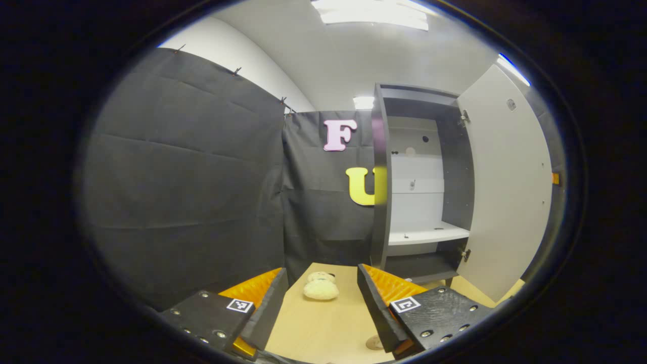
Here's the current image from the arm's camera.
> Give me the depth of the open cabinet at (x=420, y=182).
72.0 centimeters.
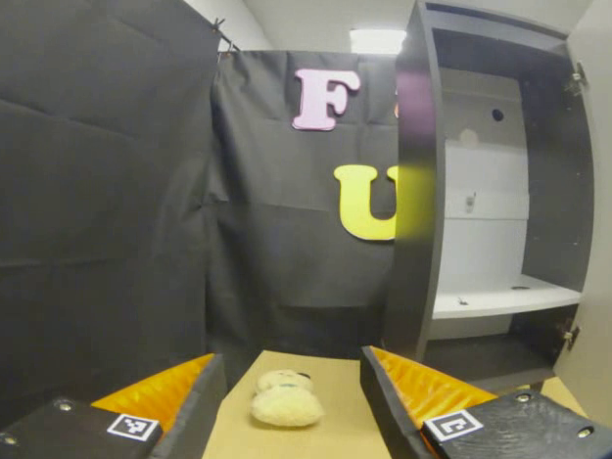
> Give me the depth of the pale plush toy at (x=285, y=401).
53.2 centimeters.
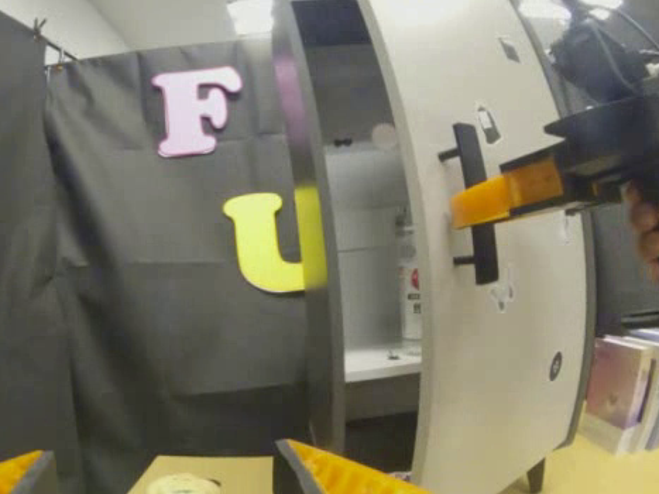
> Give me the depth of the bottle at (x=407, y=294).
63.1 centimeters.
